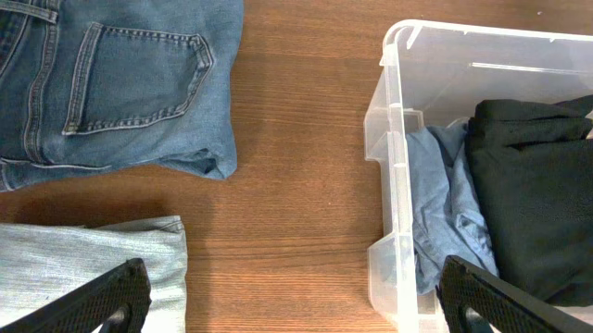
Compute the depth of point (356, 97) in camera coordinates. Answer in a sentence.
The distance from the camera to point (356, 97) comes out to 39.6 centimetres.

Compute the depth of point (283, 124) in camera coordinates. Answer in a sentence.
The distance from the camera to point (283, 124) comes out to 37.7 centimetres.

Compute the depth of point (131, 15) in camera coordinates. Answer in a sentence.
The distance from the camera to point (131, 15) comes out to 36.2 centimetres.

Compute the depth of point (32, 228) in camera coordinates. Answer in a sentence.
The distance from the camera to point (32, 228) comes out to 26.4 centimetres.

Compute the depth of point (484, 62) in camera coordinates. Answer in a sentence.
The distance from the camera to point (484, 62) comes out to 28.6 centimetres.

Compute the depth of point (210, 65) in camera coordinates. Answer in a sentence.
The distance from the camera to point (210, 65) comes out to 33.9 centimetres.

For this image, determine the depth of point (94, 65). Answer in a sentence.
The picture puts point (94, 65) at a depth of 33.6 centimetres.

